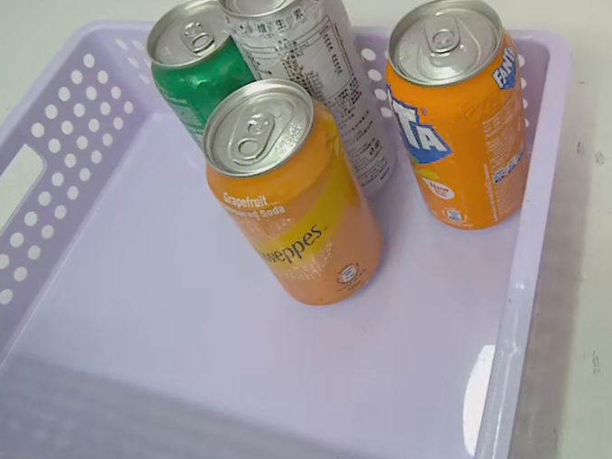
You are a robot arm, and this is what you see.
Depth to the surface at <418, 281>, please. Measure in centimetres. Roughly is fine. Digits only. 34
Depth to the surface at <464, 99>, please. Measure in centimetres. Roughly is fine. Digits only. 26
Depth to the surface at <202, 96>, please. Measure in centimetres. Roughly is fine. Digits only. 33
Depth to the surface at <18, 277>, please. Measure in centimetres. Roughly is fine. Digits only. 42
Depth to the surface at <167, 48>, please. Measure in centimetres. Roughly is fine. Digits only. 32
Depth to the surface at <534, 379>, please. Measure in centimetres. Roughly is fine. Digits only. 29
